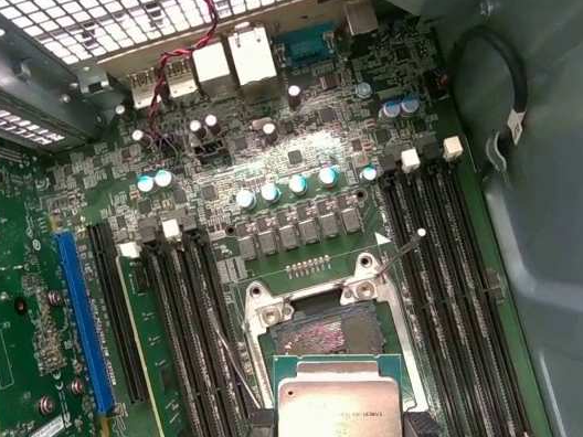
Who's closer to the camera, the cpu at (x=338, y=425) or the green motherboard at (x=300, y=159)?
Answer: I'd say the cpu.
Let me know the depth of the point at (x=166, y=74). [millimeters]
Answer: I'd say 206 mm.
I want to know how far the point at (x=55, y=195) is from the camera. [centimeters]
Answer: The depth is 22.0 cm.
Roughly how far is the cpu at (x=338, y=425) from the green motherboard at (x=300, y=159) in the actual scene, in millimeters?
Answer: I get 122 mm.
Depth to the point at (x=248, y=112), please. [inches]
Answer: Approximately 8.6 in.
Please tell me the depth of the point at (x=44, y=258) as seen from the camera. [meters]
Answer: The point at (x=44, y=258) sits about 0.195 m away.
